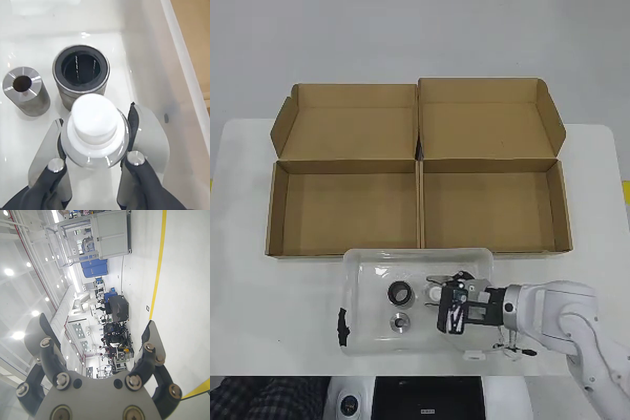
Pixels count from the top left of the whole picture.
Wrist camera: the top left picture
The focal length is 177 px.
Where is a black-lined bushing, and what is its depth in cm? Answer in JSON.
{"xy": [81, 74], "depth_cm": 19.3}
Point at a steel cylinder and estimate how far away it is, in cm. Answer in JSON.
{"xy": [26, 90], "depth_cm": 16.9}
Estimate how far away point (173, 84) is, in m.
0.150
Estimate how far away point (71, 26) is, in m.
0.235
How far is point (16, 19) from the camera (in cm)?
21.1
